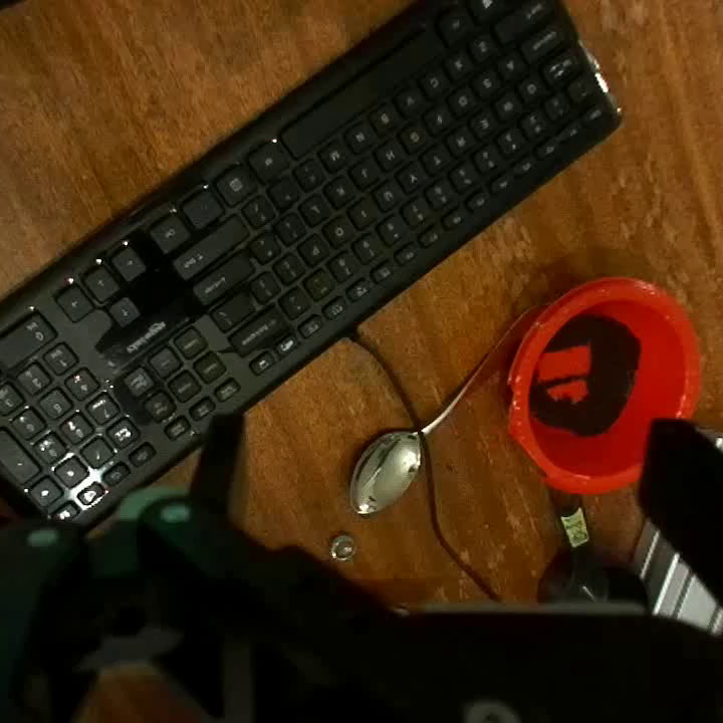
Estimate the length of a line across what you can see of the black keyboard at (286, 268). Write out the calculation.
True size ≈ 13.5 cm
Edge pixels: (205, 156), (337, 339)
Size in the image = √((337 − 205)² + (339 − 156)²) = 226 px
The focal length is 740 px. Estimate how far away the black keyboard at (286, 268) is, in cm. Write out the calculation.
Depth = focal length × true size / size in the image = 740 × 13.5 / 226 = 44.2 cm
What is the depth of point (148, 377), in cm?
43.7
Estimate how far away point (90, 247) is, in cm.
42.1
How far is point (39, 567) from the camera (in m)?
0.100
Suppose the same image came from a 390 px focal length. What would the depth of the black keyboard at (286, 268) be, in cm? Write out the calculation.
Depth = focal length × true size / size in the image = 390 × 13.5 / 226 = 23.3 cm
